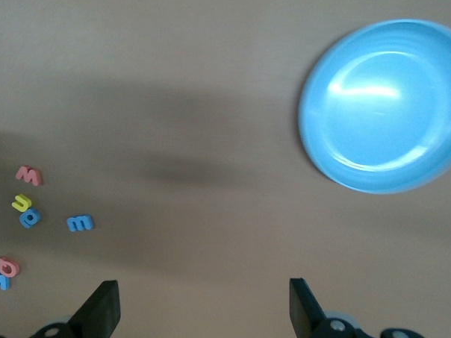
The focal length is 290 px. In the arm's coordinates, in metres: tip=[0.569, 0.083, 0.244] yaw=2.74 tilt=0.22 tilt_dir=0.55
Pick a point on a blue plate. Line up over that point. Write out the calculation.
Blue plate: at (383, 106)
Where the gripper would land: (237, 169)
Error right in the picture ~ 0.178 m
Error up in the picture ~ 0.085 m
Picture right, in the arm's axes = (cos(yaw), sin(yaw)) = (cos(2.74), sin(2.74)) = (-0.920, 0.391)
Picture up, in the arm's axes = (-sin(yaw), cos(yaw)) = (-0.391, -0.920)
Move = error right * picture right + error up * picture up = 0.178 * (-0.920, 0.391) + 0.085 * (-0.391, -0.920) = (-0.197, -0.009) m
Goal = tip + move = (0.569, 0.083) + (-0.197, -0.009) = (0.372, 0.074) m
Length of the move = sqrt((-0.197)**2 + (-0.009)**2) = 0.197 m
Lined up before moving (within 0.02 m)? 0.197 >= 0.02, so no
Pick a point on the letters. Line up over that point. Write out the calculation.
Letters: at (81, 223)
Where the gripper would land: (237, 169)
Error right in the picture ~ -0.243 m
Error up in the picture ~ -0.092 m
Picture right, in the arm's axes = (cos(yaw), sin(yaw)) = (cos(2.74), sin(2.74)) = (-0.920, 0.391)
Picture up, in the arm's axes = (-sin(yaw), cos(yaw)) = (-0.391, -0.920)
Move = error right * picture right + error up * picture up = -0.243 * (-0.920, 0.391) + (-0.092) * (-0.391, -0.920) = (0.260, -0.010) m
Goal = tip + move = (0.569, 0.083) + (0.260, -0.010) = (0.829, 0.073) m
Length of the move = sqrt(0.260**2 + (-0.010)**2) = 0.260 m
Lined up before moving (within 0.02 m)? 0.260 >= 0.02, so no
